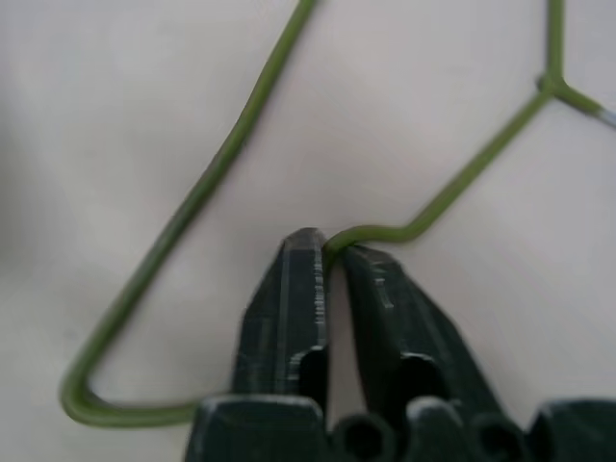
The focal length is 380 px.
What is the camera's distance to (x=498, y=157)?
0.118m

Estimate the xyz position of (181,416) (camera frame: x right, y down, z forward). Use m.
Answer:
(-0.029, 0.045, 0.091)

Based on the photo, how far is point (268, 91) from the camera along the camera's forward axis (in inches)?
4.29

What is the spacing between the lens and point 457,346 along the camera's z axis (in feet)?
0.212

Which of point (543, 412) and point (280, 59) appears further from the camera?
point (280, 59)

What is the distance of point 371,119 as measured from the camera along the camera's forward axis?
114 millimetres

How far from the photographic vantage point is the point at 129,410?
0.088 metres

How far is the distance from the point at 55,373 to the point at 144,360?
19 mm

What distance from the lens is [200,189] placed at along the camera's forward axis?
0.101 metres

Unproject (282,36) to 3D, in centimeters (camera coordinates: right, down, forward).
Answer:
(-0.6, -5.7, 11.2)

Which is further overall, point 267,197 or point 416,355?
point 267,197

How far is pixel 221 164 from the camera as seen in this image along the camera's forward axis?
103mm

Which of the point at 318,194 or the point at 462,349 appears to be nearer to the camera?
the point at 462,349

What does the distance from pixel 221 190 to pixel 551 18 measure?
12.6 centimetres

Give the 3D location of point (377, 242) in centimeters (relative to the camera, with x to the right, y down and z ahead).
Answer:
(2.1, 0.3, 10.7)

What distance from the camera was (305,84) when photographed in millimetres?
111

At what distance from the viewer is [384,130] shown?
114 millimetres

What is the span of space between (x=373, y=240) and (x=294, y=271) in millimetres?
39

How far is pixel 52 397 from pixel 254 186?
6.9cm

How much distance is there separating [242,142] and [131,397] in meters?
0.070

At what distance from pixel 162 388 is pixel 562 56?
16.0 cm
